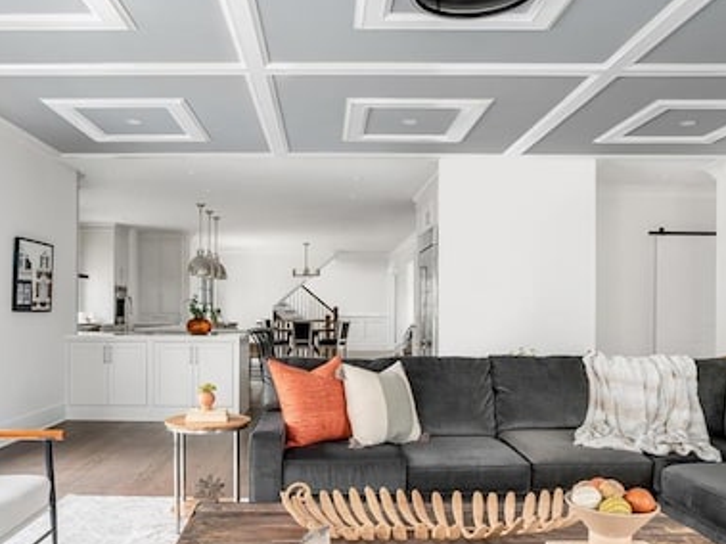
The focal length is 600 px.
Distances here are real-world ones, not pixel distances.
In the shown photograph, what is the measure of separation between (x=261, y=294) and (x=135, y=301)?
150 inches

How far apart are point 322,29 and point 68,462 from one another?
11.4ft

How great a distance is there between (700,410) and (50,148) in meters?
5.47

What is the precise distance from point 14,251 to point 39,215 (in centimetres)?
62

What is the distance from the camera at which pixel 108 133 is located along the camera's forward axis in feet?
16.2

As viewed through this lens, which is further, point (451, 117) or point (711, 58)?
point (451, 117)

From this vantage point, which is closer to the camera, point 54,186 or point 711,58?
point 711,58

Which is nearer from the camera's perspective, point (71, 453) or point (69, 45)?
point (69, 45)

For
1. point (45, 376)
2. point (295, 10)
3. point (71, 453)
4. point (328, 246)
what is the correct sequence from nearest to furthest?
point (295, 10) → point (71, 453) → point (45, 376) → point (328, 246)

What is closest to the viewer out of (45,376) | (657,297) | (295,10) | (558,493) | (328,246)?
(558,493)

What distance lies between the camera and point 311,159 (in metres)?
5.93

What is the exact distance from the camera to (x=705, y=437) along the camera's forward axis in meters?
3.23

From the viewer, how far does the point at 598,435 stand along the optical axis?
10.7 ft

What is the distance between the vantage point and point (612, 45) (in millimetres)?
3498

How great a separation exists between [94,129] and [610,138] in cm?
427

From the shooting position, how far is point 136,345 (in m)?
6.16

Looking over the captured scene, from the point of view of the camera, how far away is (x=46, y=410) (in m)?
5.51

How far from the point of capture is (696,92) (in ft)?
14.1

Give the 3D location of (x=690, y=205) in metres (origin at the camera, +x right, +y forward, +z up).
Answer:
(3.82, 7.50, 0.74)

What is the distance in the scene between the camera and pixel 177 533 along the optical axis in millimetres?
2885

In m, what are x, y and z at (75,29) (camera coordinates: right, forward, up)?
(-1.49, 3.12, 1.24)

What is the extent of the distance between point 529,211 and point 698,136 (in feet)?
4.78

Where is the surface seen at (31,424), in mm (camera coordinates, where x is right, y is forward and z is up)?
(-2987, 5117, -1369)
